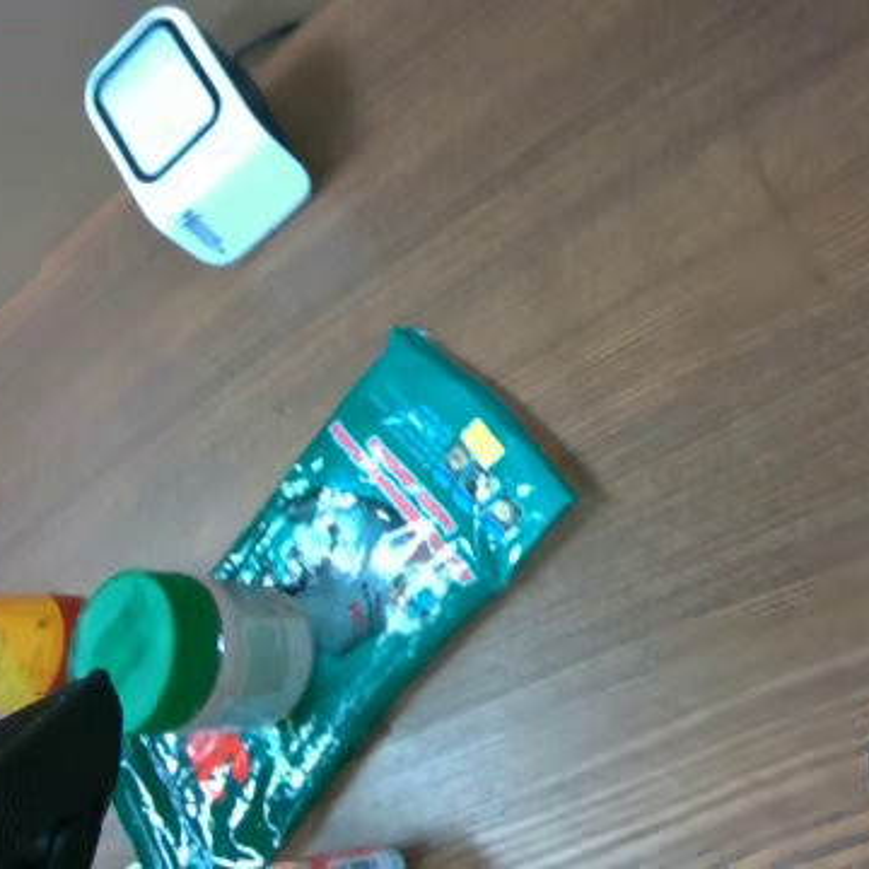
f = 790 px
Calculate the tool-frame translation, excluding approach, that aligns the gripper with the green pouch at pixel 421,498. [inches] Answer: left: 1.4 inches, down: 4.0 inches
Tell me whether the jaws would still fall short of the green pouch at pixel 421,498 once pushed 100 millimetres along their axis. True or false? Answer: true
